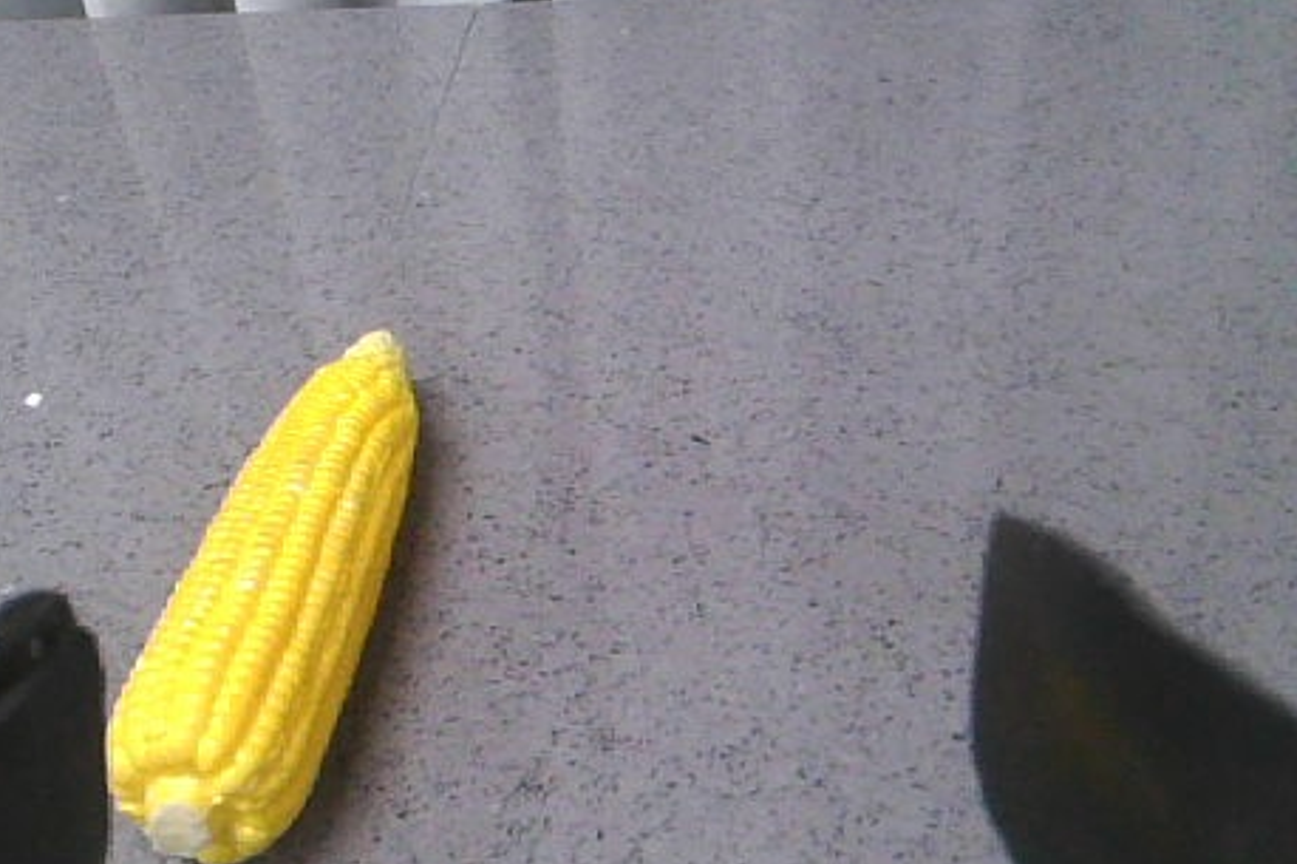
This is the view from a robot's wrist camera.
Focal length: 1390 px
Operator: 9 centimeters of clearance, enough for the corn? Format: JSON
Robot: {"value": true}
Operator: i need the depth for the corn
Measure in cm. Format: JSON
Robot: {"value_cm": 33.4}
